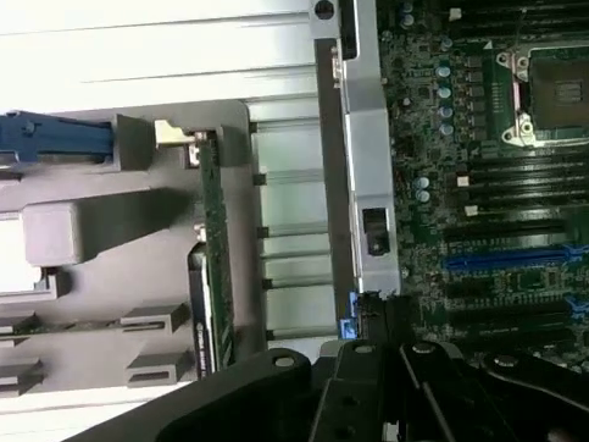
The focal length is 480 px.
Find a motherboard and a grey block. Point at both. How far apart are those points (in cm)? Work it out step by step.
Motherboard: pixel (570, 128), depth: about 34.7 cm
Grey block: pixel (150, 368), depth: about 33.6 cm
Offset across the image: about 34.5 cm
Depth offset = 34.7 - 33.6 = 1.1 cm
Distance = sqrt(offset across the image^2 + depth offset^2) = sqrt(34.5^2 + 1.1^2) = 34.5 cm
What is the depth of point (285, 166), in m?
0.363
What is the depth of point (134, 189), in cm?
35.6
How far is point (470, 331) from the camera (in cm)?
35.0
